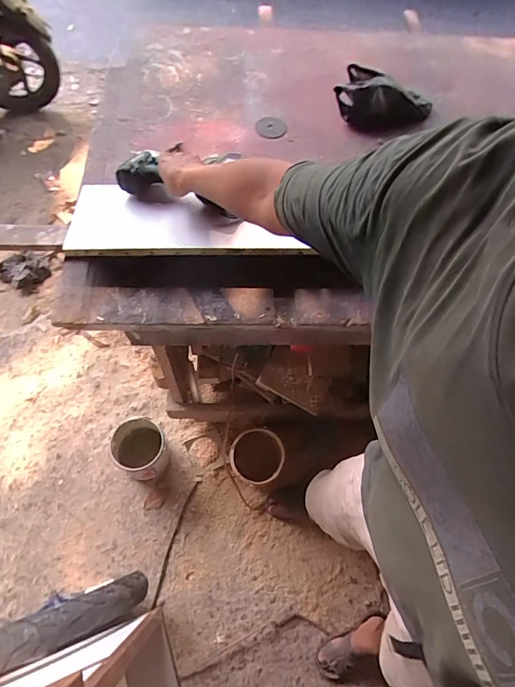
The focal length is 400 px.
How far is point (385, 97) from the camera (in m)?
0.988
